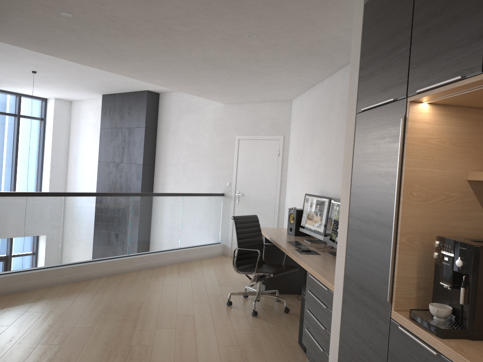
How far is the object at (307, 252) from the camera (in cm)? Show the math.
Endpoints: (295, 249), (320, 254)
Actual size ≈ 25.0 cm
Size in the image = √((320 - 295)² + (254 - 249)²) = 25 px
Focal length ≈ 420 px
Distance = focal length × actual size / size in the image = 420 × 25.0 / 25 = 420.0 cm
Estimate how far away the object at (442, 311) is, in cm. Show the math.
Endpoints: (429, 310), (452, 310)
Actual size ≈ 10.3 cm
Size in the image = 452 - 429 = 23 px
Distance = focal length × actual size / size in the image = 420 × 10.3 / 23 = 188.1 cm
